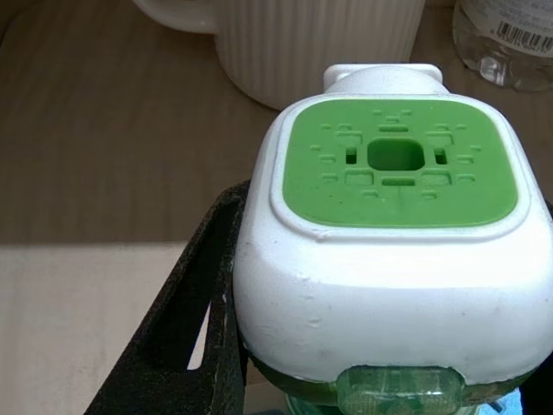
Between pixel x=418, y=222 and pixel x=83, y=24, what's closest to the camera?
Pixel x=418, y=222.
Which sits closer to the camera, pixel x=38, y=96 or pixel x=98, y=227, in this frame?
Pixel x=98, y=227.
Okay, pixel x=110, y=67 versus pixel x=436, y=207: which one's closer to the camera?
Pixel x=436, y=207.
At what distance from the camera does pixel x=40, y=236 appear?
About 8.1 inches.
